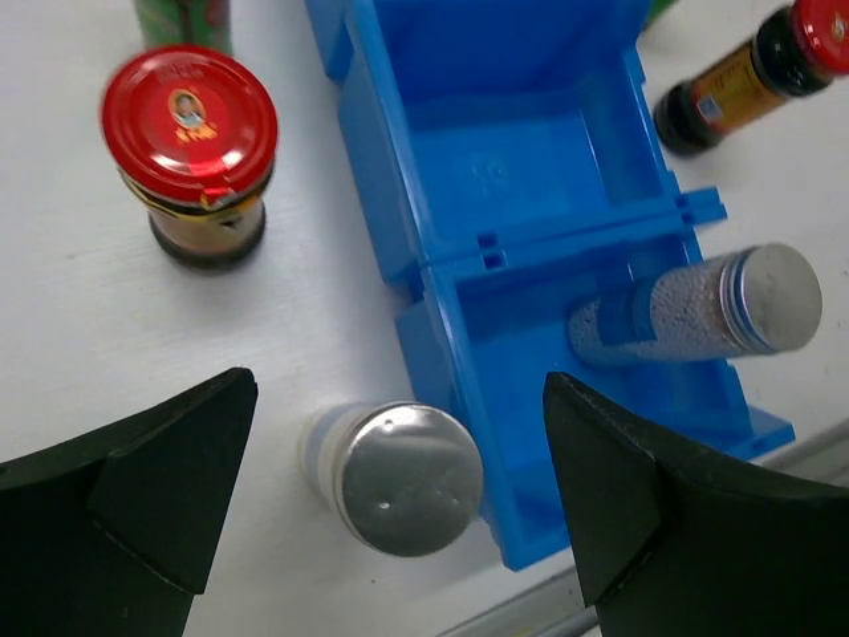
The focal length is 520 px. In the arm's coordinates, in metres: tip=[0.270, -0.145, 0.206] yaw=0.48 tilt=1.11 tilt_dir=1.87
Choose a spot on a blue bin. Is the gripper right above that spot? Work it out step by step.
Blue bin: at (520, 195)
Where the gripper would land: (301, 404)
Gap right in the image ≈ 0.159 m
Gap up in the image ≈ 0.162 m
Image right, in the arm's axes = (cos(yaw), sin(yaw)) = (cos(0.48), sin(0.48)) = (0.887, 0.462)
Image up, in the arm's axes = (-sin(yaw), cos(yaw)) = (-0.462, 0.887)
Move = gap right · image right + gap up · image up = 0.159 · (0.887, 0.462) + 0.162 · (-0.462, 0.887) = (0.066, 0.217) m
New position = tip + move = (0.270, -0.145) + (0.066, 0.217) = (0.336, 0.072) m
Distance to move = √(0.066² + 0.217²) = 0.227 m
Lined up (within 0.02 m)? 0.227 ≥ 0.02, so no
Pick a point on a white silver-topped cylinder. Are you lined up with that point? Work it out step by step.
White silver-topped cylinder: at (395, 467)
Where the gripper would land: (301, 404)
Gap right in the image ≈ 0.017 m
Gap up in the image ≈ -0.029 m
Image right, in the arm's axes = (cos(yaw), sin(yaw)) = (cos(0.48), sin(0.48)) = (0.887, 0.462)
Image up, in the arm's axes = (-sin(yaw), cos(yaw)) = (-0.462, 0.887)
Move = gap right · image right + gap up · image up = 0.017 · (0.887, 0.462) + (-0.029) · (-0.462, 0.887) = (0.028, -0.018) m
New position = tip + move = (0.270, -0.145) + (0.028, -0.018) = (0.298, -0.163) m
Distance to move = √(0.028² + (-0.018)²) = 0.033 m
Lined up (within 0.02 m)? 0.033 ≥ 0.02, so no
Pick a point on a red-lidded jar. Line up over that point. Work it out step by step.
Red-lidded jar: at (187, 116)
Where the gripper would land: (301, 404)
Gap right in the image ≈ -0.067 m
Gap up in the image ≈ 0.105 m
Image right, in the arm's axes = (cos(yaw), sin(yaw)) = (cos(0.48), sin(0.48)) = (0.887, 0.462)
Image up, in the arm's axes = (-sin(yaw), cos(yaw)) = (-0.462, 0.887)
Move = gap right · image right + gap up · image up = -0.067 · (0.887, 0.462) + 0.105 · (-0.462, 0.887) = (-0.108, 0.062) m
New position = tip + move = (0.270, -0.145) + (-0.108, 0.062) = (0.162, -0.083) m
Distance to move = √((-0.108)² + 0.062²) = 0.125 m
Already lined up (within 0.02 m)? 0.125 ≥ 0.02, so no
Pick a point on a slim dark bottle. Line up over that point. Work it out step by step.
Slim dark bottle: at (797, 52)
Where the gripper would land: (301, 404)
Gap right in the image ≈ 0.296 m
Gap up in the image ≈ 0.231 m
Image right, in the arm's axes = (cos(yaw), sin(yaw)) = (cos(0.48), sin(0.48)) = (0.887, 0.462)
Image up, in the arm's axes = (-sin(yaw), cos(yaw)) = (-0.462, 0.887)
Move = gap right · image right + gap up · image up = 0.296 · (0.887, 0.462) + 0.231 · (-0.462, 0.887) = (0.156, 0.342) m
New position = tip + move = (0.270, -0.145) + (0.156, 0.342) = (0.426, 0.197) m
Distance to move = √(0.156² + 0.342²) = 0.376 m
Already lined up (within 0.02 m)? 0.376 ≥ 0.02, so no
